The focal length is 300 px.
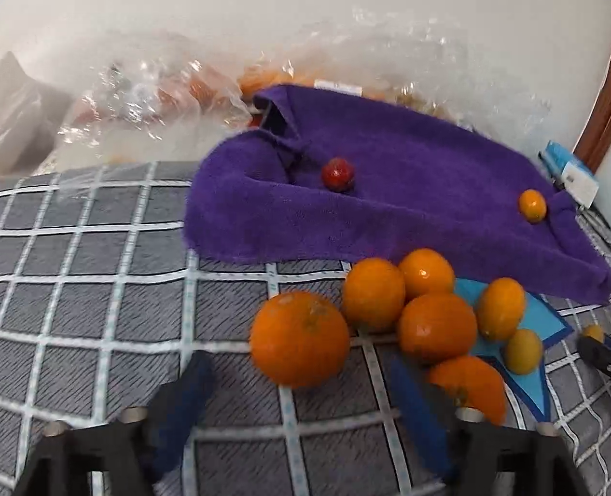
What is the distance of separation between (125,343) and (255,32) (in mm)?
415

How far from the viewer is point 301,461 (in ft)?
0.305

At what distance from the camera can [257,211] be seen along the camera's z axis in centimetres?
14.3

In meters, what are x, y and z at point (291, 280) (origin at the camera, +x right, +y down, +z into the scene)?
(-0.007, 0.017, 0.156)

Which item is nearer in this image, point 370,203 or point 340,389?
point 340,389

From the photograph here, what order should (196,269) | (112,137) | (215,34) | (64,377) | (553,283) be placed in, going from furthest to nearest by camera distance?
1. (215,34)
2. (112,137)
3. (553,283)
4. (196,269)
5. (64,377)

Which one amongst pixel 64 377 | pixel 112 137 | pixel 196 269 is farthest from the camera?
pixel 112 137

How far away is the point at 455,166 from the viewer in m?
0.285

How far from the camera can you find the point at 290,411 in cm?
10.7

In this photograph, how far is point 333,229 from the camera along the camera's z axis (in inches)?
6.00

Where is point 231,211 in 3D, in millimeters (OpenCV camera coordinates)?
(-36, -18, 143)

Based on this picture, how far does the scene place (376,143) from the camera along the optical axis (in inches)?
10.97

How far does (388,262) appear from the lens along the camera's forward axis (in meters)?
0.139

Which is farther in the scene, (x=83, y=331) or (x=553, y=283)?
(x=553, y=283)

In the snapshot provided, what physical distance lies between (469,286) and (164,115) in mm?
271

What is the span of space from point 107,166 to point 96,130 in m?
0.046

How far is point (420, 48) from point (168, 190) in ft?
1.260

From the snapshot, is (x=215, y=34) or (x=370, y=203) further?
(x=215, y=34)

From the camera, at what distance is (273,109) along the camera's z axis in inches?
9.15

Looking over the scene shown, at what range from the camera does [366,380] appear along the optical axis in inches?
4.79

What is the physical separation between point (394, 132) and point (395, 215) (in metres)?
0.191

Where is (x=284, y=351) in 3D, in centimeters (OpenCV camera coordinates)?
(-0.8, 3.7, 10.1)

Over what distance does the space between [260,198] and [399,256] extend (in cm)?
8.1
